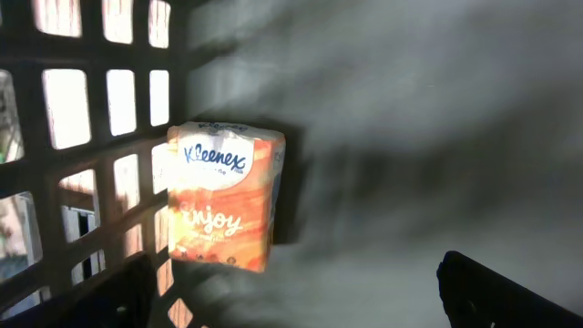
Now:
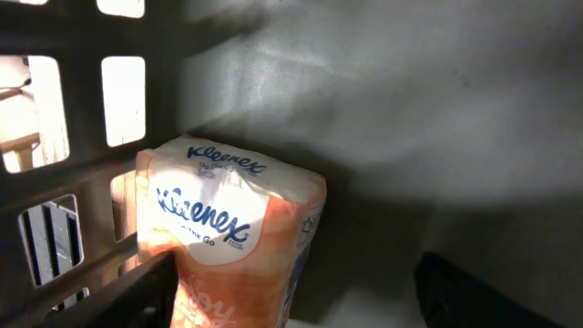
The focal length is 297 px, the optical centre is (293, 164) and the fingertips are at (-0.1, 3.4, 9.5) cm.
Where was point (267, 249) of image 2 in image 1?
[257, 170]
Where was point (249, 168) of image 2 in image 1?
[238, 129]
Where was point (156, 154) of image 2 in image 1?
[181, 127]
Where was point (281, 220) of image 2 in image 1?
[263, 151]
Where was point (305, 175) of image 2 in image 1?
[271, 131]
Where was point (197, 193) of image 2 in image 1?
[211, 145]
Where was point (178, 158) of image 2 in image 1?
[195, 128]
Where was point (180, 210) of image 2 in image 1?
[202, 157]
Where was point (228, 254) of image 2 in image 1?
[234, 178]
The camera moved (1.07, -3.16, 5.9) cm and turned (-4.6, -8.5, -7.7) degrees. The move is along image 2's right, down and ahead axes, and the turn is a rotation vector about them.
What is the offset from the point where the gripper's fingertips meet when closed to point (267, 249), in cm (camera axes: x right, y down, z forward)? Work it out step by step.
Same point in image 1: (257, 170)
Lens distortion: small
Without the rotation = (257, 170) rotated by (4.6, 8.5, 7.7) degrees = (302, 144)
Disparity in y = 144 - 249 = -105 px
Pixels from centre = 144 - 164 = -20 px
Depth = (focal length * move down - pixels from centre * move ahead) / disparity = (297 * (-3.16) - (-20) * 5.9) / (-105) = (-938.52 - (-118)) / (-105) = -820.52 / (-105) = 7.8 cm
Right of the camera = (x - centre x) * depth / focal length = (267 - 293) * 7.8 / 297 = -0.7 cm
Down from the camera = (y - centre y) * depth / focal length = (249 - 164) * 7.8 / 297 = 2.2 cm
Offset = (right, down, depth) - fingertips = (-0.7, 2.2, 7.8) - (-0.1, 3.4, 9.5) = (-0.6, -1.2, -1.7) cm
Between the fingers? maybe
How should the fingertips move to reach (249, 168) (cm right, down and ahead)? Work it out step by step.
Same point in image 1: (238, 129)
Lens distortion: small
Without the rotation = (238, 129) rotated by (4.6, 8.5, 7.7) degrees = (289, 101)
Disparity in y = 101 - 168 = -67 px
Pixels from centre = 101 - 164 = -63 px
Depth = (focal length * move down - pixels from centre * move ahead) / disparity = (297 * (-3.16) - (-63) * 5.9) / (-67) = (-938.52 - (-371.7)) / (-67) = -566.82 / (-67) = 8.5 cm
Right of the camera = (x - centre x) * depth / focal length = (249 - 293) * 8.5 / 297 = -1.3 cm
Down from the camera = (y - centre y) * depth / focal length = (168 - 164) * 8.5 / 297 = 0.1 cm
Offset = (right, down, depth) - fingertips = (-1.3, 0.1, 8.5) - (-0.1, 3.4, 9.5) = (-1.2, -3.3, -1.0) cm
Between the fingers? no
